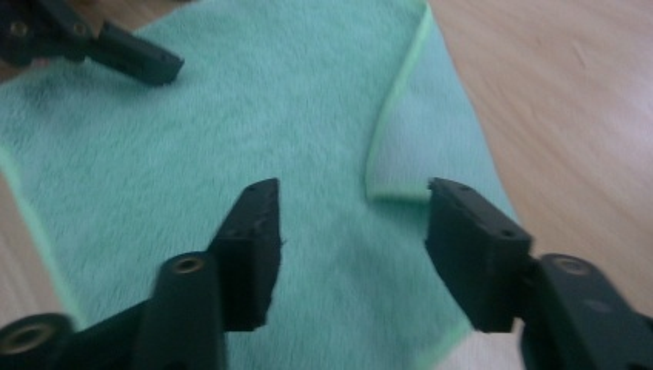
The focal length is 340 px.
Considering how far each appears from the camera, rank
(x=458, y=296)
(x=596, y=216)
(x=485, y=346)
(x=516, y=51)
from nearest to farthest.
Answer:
(x=458, y=296) → (x=485, y=346) → (x=596, y=216) → (x=516, y=51)

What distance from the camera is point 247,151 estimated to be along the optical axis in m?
0.17

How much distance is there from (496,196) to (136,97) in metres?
0.20

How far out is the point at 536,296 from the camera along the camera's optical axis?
6.6 cm

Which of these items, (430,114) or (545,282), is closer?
(545,282)

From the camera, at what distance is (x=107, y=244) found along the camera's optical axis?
0.505 feet

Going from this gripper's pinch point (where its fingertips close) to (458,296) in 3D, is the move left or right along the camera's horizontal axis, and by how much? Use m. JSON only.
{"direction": "right", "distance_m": 0.024}

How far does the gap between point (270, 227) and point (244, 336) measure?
0.07m

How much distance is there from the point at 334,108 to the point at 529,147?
104 mm

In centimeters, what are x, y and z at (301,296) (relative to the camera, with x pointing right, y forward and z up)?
(-1.1, 14.2, -4.8)

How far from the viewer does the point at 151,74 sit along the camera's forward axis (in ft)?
0.60

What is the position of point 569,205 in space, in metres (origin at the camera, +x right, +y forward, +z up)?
(0.115, 0.158, -0.010)

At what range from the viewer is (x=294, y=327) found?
0.14m

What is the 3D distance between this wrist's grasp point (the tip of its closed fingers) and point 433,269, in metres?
0.06

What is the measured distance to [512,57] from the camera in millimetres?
201

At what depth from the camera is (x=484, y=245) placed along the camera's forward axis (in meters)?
0.07

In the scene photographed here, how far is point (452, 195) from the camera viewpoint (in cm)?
9.3

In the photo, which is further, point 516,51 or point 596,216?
point 516,51

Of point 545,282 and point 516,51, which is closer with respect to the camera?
point 545,282

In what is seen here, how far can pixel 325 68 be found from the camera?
20.0 centimetres

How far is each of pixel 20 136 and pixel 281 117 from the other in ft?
0.47

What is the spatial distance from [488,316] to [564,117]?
0.16m

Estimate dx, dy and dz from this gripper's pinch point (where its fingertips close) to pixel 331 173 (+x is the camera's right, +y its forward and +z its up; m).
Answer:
(-0.006, 0.055, 0.012)

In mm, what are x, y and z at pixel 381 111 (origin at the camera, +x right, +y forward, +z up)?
(30, 185, 40)

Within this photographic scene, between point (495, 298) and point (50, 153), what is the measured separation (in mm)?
216

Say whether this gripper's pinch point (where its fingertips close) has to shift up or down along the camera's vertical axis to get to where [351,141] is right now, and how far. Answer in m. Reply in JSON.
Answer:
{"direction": "up", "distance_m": 0.029}

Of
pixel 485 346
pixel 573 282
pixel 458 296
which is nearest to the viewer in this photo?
pixel 573 282
